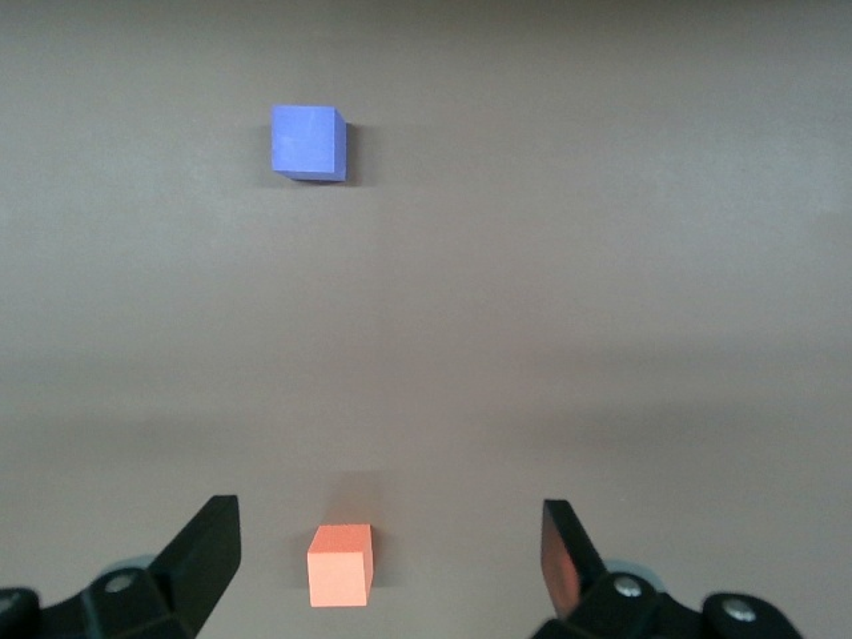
1. State which side of the image the orange block @ column 341, row 549 should be moved toward to align with the gripper.
Right
2. Quick check: is the blue block @ column 309, row 133 on the right side of the gripper? Answer yes or no.
No
3. Up or down: where is the blue block @ column 309, row 133 in the image relative to the orange block @ column 341, row 549?
Up
4. Would the fingertips undershoot the blue block @ column 309, row 133 if the gripper advanced 0.8 m? Answer yes or no.
No
5. Will the fingertips stop short of the orange block @ column 341, row 549 if the gripper is pushed forward 0.17 m? Answer yes or no.
Yes
